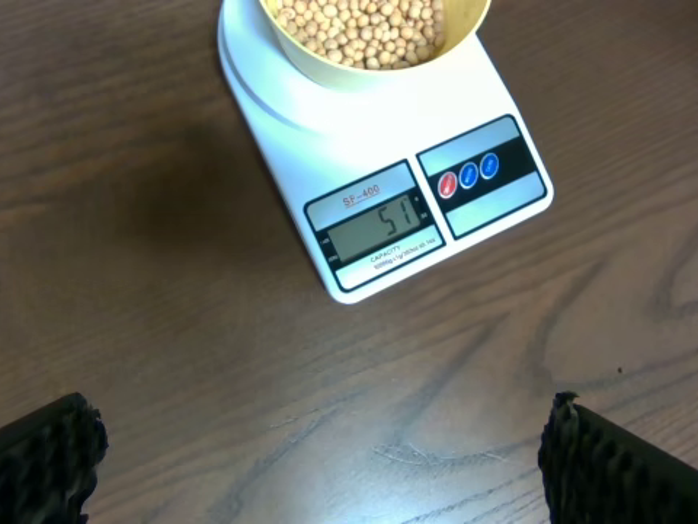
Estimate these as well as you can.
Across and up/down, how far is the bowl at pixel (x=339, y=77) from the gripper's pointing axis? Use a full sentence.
To line the gripper up with the bowl at pixel (x=339, y=77) in its own frame, it should move 6 millimeters to the right and 51 millimeters up.
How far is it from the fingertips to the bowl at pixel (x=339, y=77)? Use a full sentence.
The Euclidean distance from the gripper fingertips to the bowl at pixel (x=339, y=77) is 186 millimeters.
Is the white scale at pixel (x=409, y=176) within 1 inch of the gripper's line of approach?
no
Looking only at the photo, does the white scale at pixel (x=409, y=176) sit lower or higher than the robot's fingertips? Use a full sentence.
The white scale at pixel (x=409, y=176) is higher in the photo.
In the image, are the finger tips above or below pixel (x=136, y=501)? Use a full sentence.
In the image, the finger tips are above pixel (x=136, y=501).
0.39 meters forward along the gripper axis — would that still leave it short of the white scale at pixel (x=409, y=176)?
no
